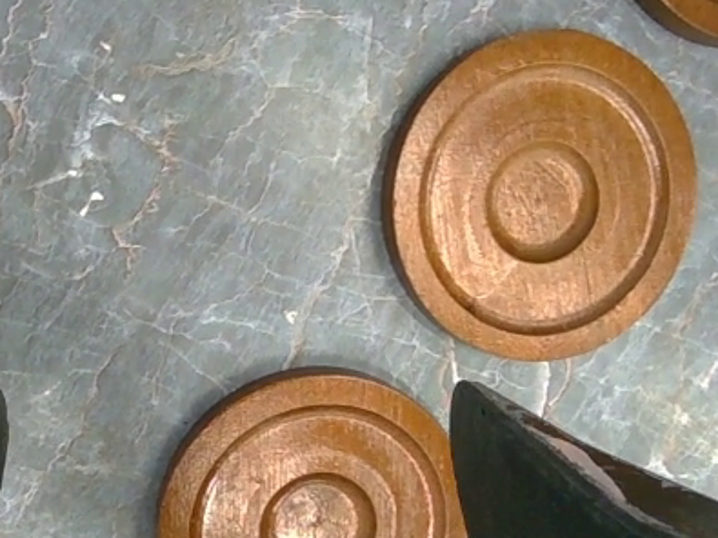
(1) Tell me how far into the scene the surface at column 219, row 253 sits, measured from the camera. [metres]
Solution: 0.254 metres
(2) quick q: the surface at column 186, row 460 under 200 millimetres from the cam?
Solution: No
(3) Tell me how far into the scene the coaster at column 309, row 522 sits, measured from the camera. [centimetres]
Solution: 26.7 centimetres
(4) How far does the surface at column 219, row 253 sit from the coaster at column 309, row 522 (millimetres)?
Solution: 97 millimetres
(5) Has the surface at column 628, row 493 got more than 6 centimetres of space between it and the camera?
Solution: Yes
